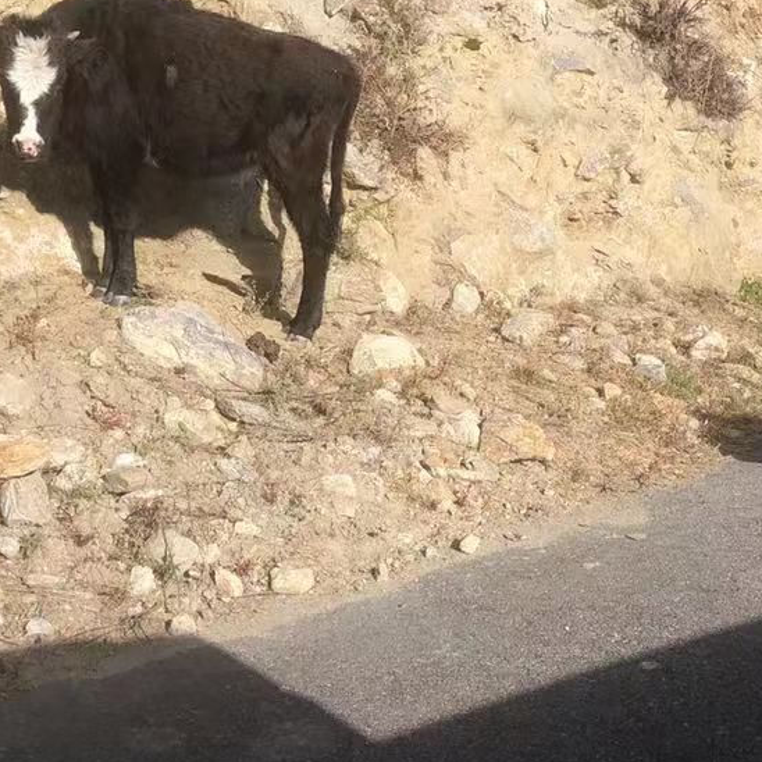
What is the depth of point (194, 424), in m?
6.53
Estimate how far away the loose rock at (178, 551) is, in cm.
572.3
